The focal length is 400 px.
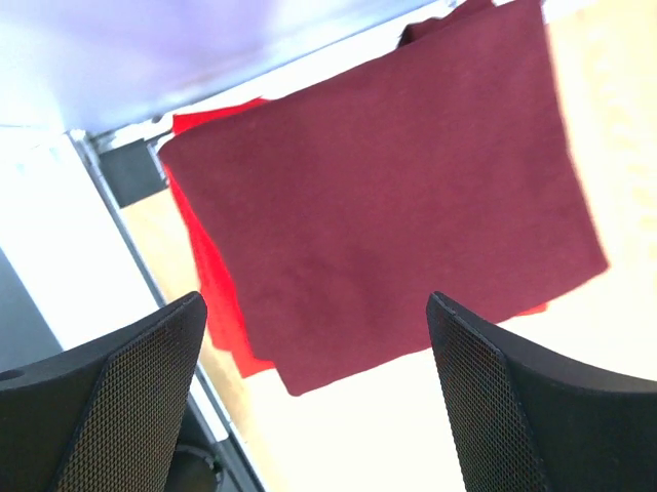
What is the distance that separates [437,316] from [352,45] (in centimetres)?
24.2

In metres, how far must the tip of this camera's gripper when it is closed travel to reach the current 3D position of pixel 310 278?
0.144

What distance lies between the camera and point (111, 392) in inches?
3.39

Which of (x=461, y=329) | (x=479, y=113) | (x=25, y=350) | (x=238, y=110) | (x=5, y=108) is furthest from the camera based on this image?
(x=25, y=350)

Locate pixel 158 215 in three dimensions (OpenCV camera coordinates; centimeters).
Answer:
(-13.5, -2.8, 31.4)

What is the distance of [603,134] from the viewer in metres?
0.313

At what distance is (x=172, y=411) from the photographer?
0.388 feet

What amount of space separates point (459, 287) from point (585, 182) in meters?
0.140

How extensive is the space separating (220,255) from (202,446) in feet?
0.603

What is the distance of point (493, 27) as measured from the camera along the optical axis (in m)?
0.250

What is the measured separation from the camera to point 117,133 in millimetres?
317

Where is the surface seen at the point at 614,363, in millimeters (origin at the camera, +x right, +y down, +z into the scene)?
(251, 100, 352)

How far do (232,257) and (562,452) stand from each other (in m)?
0.251

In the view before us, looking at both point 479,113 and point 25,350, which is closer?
point 479,113

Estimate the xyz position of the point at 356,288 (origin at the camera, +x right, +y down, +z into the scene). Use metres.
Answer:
(0.019, 0.027, 0.294)

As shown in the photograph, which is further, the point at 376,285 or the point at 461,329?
the point at 376,285

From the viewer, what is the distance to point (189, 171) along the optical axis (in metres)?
0.271

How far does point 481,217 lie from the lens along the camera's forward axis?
0.286m

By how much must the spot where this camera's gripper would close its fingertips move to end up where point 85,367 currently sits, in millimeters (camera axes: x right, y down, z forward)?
(-43, 5, -69)

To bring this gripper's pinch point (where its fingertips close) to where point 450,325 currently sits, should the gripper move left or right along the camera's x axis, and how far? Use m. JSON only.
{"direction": "right", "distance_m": 0.043}

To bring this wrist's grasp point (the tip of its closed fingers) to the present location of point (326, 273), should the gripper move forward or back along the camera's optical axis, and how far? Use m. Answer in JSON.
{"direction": "forward", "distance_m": 0.143}

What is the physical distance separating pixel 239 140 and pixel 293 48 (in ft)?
0.240

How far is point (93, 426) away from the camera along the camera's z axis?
0.262 feet

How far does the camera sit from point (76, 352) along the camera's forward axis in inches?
3.56

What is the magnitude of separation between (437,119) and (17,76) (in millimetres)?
231

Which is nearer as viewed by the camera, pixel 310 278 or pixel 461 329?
pixel 461 329

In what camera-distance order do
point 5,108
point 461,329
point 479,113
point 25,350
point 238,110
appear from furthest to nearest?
point 25,350
point 238,110
point 479,113
point 5,108
point 461,329
